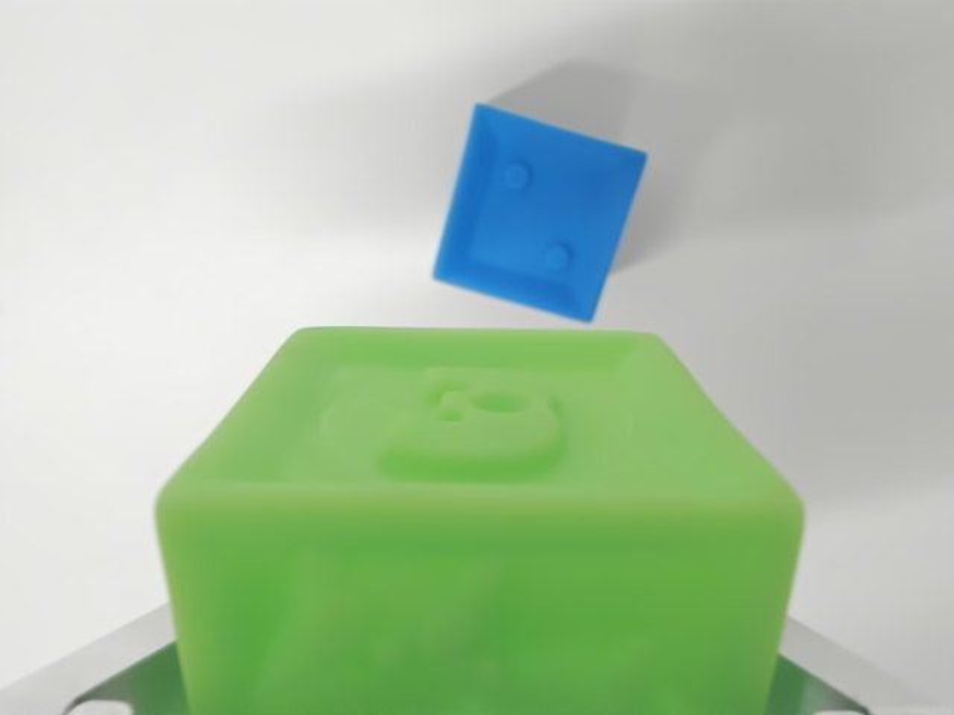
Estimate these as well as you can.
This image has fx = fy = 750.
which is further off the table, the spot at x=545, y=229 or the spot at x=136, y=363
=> The spot at x=545, y=229.
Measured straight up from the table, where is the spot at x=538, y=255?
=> About 50 millimetres.
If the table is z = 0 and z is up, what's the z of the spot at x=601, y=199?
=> About 50 millimetres.
